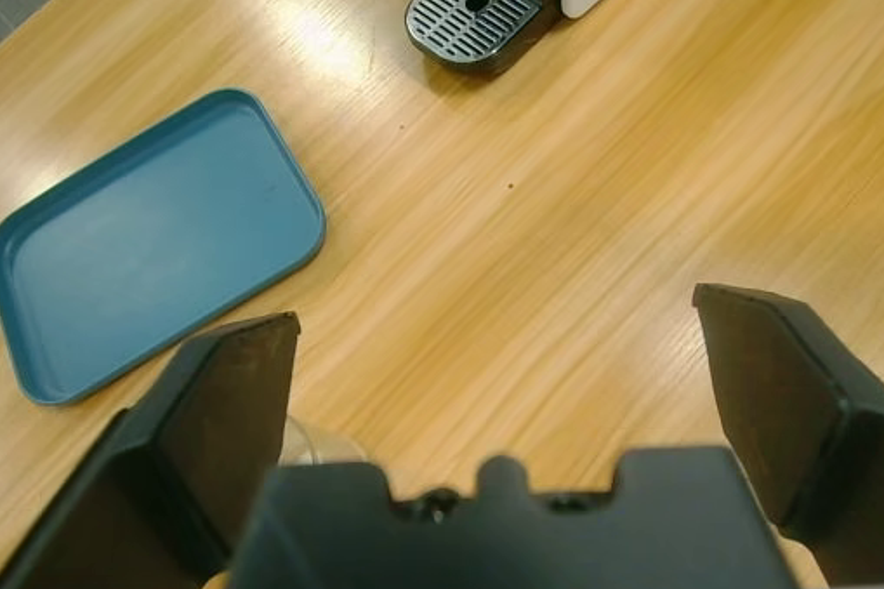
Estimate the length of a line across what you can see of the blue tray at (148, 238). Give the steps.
Actual size ≈ 24.4 cm
Edge pixels: (4, 331), (292, 156)
Apparent size = √((292 - 4)² + (331 - 156)²) = 337 px
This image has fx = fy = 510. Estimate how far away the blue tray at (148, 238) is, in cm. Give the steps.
Distance from the camera = focal length · actual size / apparent size = 510 · 24.4 / 337 = 36.9 cm
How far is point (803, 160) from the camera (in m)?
0.34
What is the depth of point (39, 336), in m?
0.37
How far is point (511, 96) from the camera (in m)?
0.38
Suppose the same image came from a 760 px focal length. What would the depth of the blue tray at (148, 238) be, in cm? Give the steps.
Distance from the camera = focal length · actual size / apparent size = 760 · 24.4 / 337 = 55.0 cm
